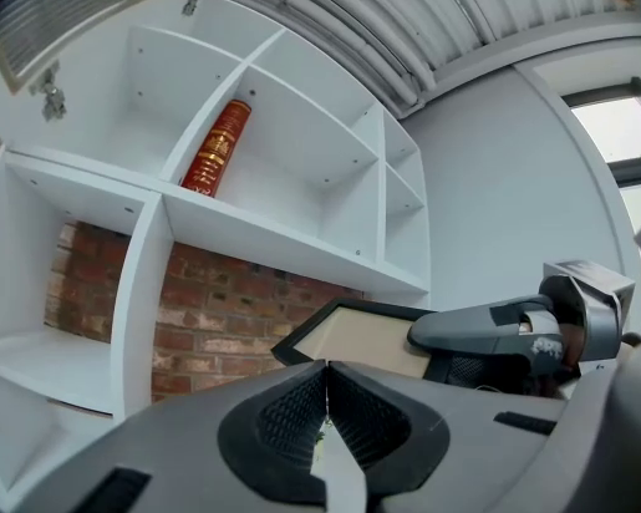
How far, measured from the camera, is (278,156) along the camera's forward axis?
53.0cm

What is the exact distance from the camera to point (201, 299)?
1.448ft

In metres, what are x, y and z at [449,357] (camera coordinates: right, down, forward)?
(0.092, 0.070, 0.106)

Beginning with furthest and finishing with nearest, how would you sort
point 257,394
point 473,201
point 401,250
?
point 473,201
point 401,250
point 257,394

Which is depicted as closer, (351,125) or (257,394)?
(257,394)

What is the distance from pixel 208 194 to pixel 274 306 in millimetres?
384

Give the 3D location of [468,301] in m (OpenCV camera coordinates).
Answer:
(0.683, 0.198, 0.714)

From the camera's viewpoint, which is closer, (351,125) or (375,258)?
(375,258)

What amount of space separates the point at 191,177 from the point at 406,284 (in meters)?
0.560

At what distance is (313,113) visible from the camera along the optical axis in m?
0.390

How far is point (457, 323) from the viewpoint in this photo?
106mm

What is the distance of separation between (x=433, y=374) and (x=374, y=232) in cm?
36.4

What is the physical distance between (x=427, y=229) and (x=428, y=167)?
2.396 feet

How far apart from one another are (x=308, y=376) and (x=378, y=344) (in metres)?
0.086

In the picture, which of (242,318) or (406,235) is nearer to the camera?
(242,318)

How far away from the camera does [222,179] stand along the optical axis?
462 mm

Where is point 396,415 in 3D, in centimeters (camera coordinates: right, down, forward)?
(2.9, 6.0, 5.4)

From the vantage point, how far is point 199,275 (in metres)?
0.450

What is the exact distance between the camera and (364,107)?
0.618m

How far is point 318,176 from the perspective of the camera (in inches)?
23.64

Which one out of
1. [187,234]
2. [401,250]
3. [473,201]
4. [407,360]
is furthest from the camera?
[473,201]

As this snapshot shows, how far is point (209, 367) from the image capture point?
1.364 feet

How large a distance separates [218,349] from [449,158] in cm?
148.3
